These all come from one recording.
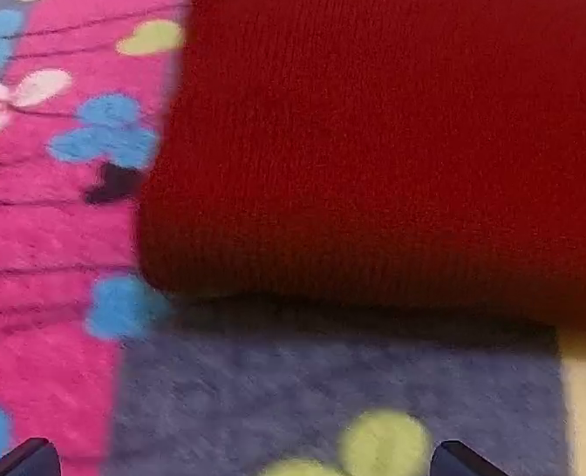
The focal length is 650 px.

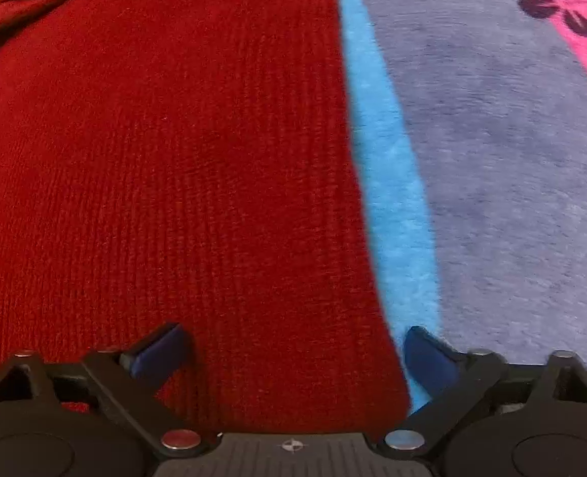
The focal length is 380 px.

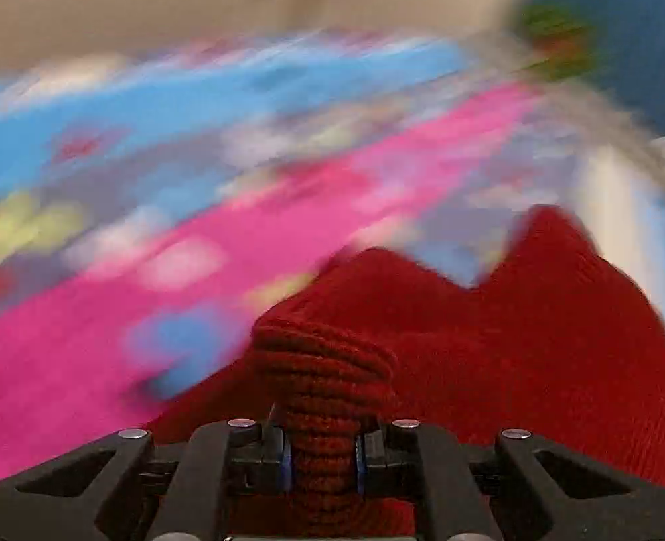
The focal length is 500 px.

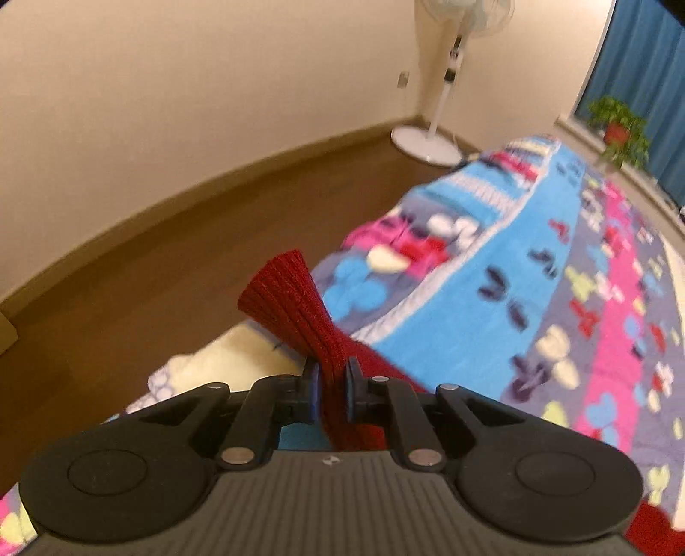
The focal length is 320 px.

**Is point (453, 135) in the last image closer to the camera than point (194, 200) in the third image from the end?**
no

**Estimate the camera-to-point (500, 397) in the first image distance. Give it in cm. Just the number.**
27.6

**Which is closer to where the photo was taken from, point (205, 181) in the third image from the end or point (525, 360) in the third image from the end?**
point (525, 360) in the third image from the end

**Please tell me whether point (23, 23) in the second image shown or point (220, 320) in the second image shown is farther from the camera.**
point (23, 23) in the second image shown

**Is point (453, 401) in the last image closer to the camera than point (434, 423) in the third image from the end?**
no

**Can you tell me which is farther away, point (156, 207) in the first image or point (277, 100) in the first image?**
point (277, 100) in the first image

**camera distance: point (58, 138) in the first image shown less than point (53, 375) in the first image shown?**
no

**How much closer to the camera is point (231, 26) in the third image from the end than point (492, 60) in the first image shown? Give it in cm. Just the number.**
13.3

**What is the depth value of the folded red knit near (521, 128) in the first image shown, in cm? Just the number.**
31.2

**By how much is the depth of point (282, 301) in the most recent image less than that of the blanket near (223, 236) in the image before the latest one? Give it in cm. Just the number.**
21.9

